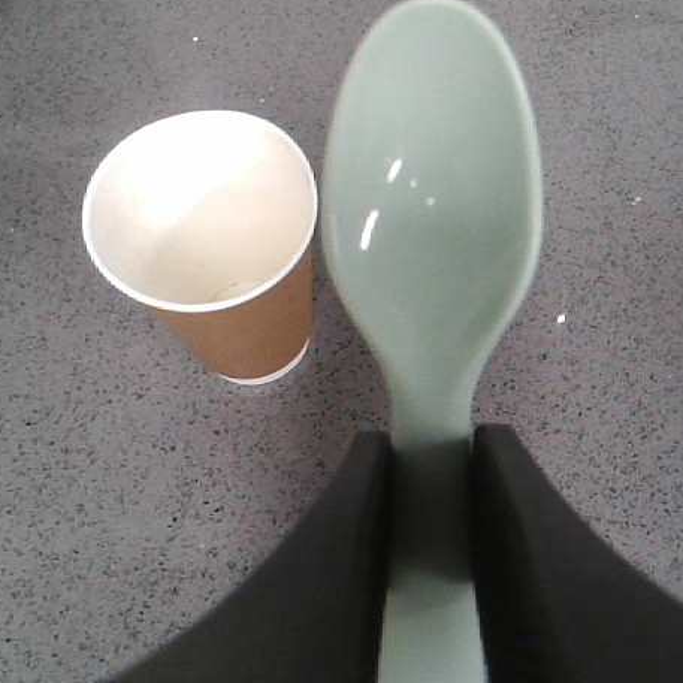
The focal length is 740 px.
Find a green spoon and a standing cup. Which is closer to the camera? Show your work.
Green spoon: at (434, 250), depth ≈ 14.4 cm
Standing cup: at (205, 236), depth ≈ 34.6 cm
Depths: 14.4 < 34.6
Answer: green spoon
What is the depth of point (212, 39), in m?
0.480
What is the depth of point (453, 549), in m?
0.114
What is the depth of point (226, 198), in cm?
33.2
